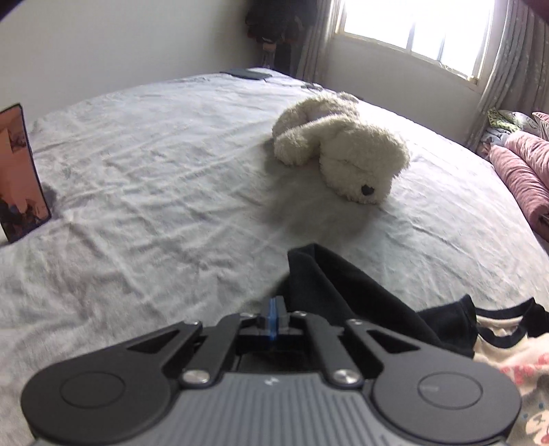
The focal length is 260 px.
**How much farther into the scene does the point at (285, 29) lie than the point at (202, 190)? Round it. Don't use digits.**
fifty-two inches

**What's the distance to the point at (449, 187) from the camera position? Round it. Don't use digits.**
nineteen inches

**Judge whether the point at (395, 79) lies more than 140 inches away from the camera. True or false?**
false

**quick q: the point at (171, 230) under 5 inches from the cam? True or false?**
false

